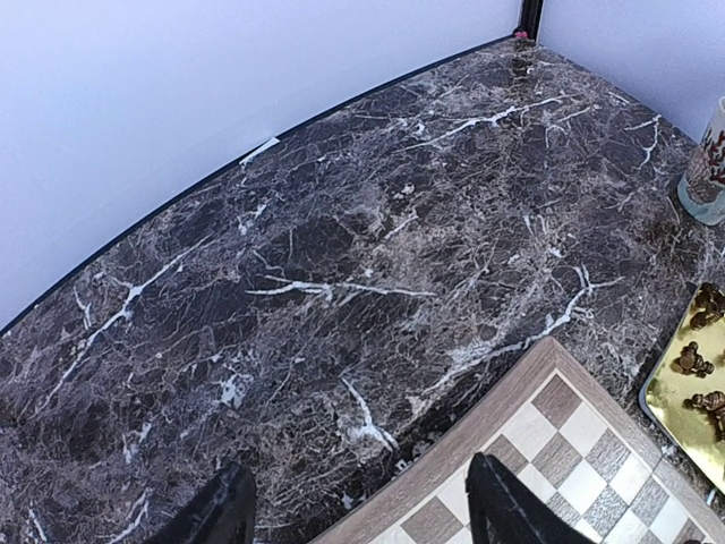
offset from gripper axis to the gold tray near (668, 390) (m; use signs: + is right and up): +0.28, -0.11
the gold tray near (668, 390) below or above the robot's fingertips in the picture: above
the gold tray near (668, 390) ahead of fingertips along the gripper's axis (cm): 13
